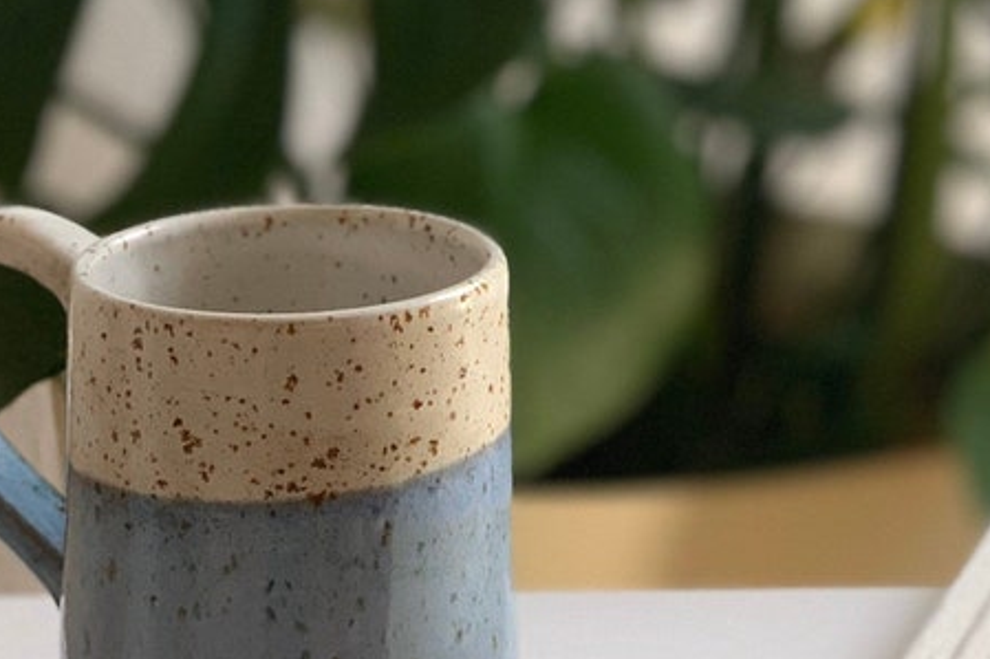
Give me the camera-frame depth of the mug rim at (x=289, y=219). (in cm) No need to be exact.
68cm
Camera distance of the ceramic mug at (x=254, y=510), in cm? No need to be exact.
62cm
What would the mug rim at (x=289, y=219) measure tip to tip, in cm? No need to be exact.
8cm
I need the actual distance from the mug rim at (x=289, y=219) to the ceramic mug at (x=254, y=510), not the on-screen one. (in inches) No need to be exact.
3in
